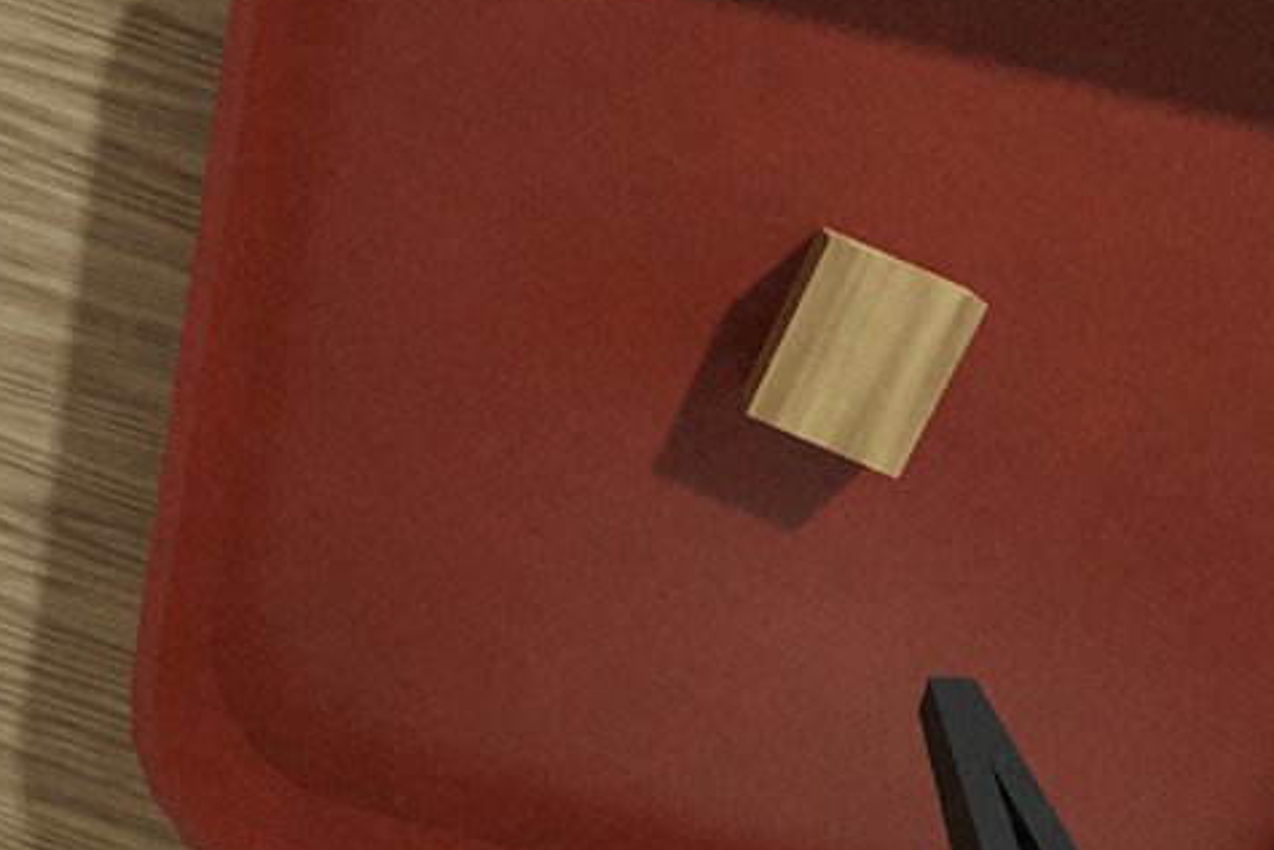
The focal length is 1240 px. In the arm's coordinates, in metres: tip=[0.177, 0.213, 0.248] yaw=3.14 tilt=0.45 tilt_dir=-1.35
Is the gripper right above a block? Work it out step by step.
Block: pixel (862, 352)
Where the gripper would land: (588, 327)
Error right in the image ≈ 0.060 m
Error up in the image ≈ 0.001 m
Image right, in the arm's axes = (cos(yaw), sin(yaw)) = (cos(3.14), sin(3.14)) = (-1.000, 0.002)
Image up, in the arm's axes = (-sin(yaw), cos(yaw)) = (-0.002, -1.000)
Move = error right × image right + error up × image up = 0.060 × (-1.000, 0.002) + 0.001 × (-0.002, -1.000) = (-0.060, -0.001) m
Target = tip + move = (0.177, 0.213) + (-0.060, -0.001) = (0.117, 0.212) m
Length of the move = √((-0.060)² + (-0.001)²) = 0.060 m
Lined up (within 0.02 m)? 0.060 ≥ 0.02, so no
